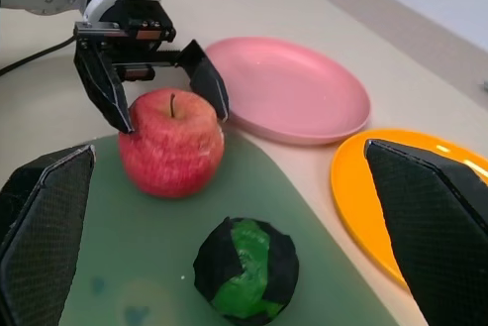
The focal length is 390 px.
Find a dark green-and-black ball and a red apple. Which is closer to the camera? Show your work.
Dark green-and-black ball: at (245, 263), depth ≈ 20.9 cm
Red apple: at (171, 156), depth ≈ 25.6 cm
Compare the depths: 20.9 < 25.6
Answer: dark green-and-black ball
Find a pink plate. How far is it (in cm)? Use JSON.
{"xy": [292, 96], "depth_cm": 45.2}
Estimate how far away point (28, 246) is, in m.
0.06
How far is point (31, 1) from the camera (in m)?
0.30
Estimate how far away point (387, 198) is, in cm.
9.1
